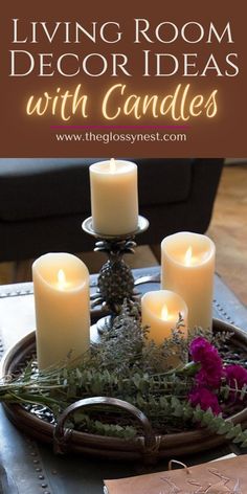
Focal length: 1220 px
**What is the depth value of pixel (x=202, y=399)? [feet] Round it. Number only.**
6

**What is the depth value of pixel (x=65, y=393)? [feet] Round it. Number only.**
6

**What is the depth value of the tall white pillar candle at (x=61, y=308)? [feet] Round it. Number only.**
6

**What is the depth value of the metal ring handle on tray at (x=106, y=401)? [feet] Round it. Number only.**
6

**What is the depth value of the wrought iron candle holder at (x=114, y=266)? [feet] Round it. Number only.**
7

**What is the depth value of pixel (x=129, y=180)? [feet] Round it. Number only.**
6

